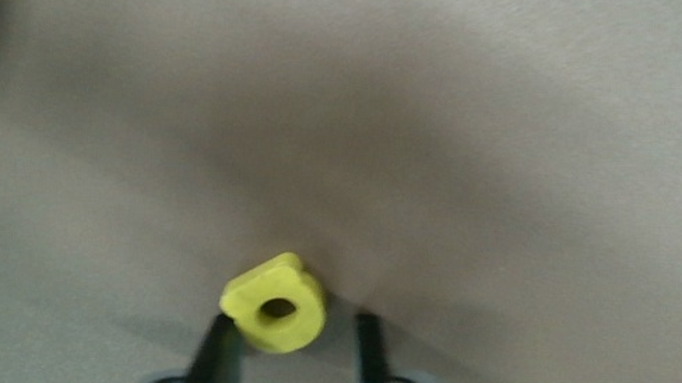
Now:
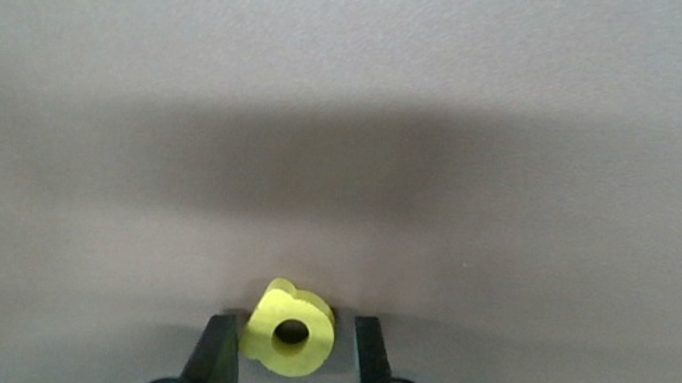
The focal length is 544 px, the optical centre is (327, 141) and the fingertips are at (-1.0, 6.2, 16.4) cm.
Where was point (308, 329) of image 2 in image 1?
[297, 306]
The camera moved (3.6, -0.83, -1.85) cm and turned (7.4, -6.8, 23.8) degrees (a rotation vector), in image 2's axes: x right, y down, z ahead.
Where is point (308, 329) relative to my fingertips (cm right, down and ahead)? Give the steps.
In image 1: (297, 306)
Lens distortion: small
Without the rotation = (297, 306) rotated by (-7.4, 6.8, -23.8) degrees = (448, 370)
Shift in x = 448 - 308 = 140 px
Pixels from centre = 448 - 327 = 121 px
Depth = (focal length * move right - pixels from centre * move ahead) / shift = (544 * 3.6 - 121 * (-1.85)) / 140 = (1958.4 - (-223.85)) / 140 = 2182.25 / 140 = 15.6 cm
Right of the camera = (x - centre x) * depth / focal length = (308 - 327) * 15.6 / 544 = -0.5 cm
Down from the camera = (y - centre y) * depth / focal length = (329 - 141) * 15.6 / 544 = 5.4 cm
From the fingertips = (right, down, depth) - fingertips = (-0.5, 5.4, 15.6) - (-1.0, 6.2, 16.4) = (0.5, -0.8, -0.8) cm
Between the fingers? yes
